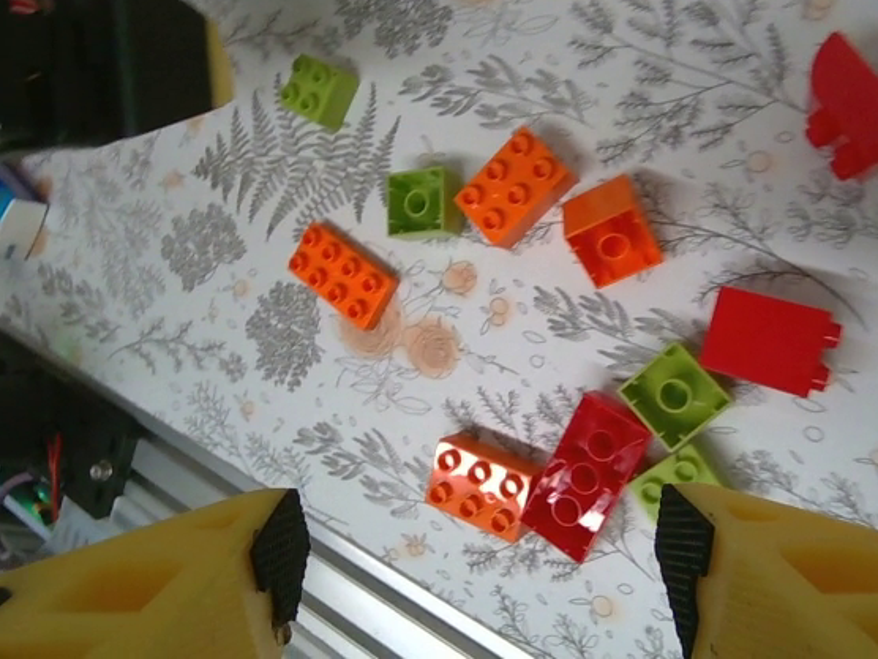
Should the green lego at (671, 394) go down or up in the frame in order to reach the orange lego at (525, 180)?
Up
Is the straight-line separation between the red plastic brick at (766, 342) and the gripper's fingertips more than 8 cm?
Yes
To end up at the red plastic brick at (766, 342), should the orange lego at (525, 180) be nudged left or right?
Right
Find the green lego at (671, 394) in the image. Is the orange lego at (525, 180) to the right or left of it?
Left
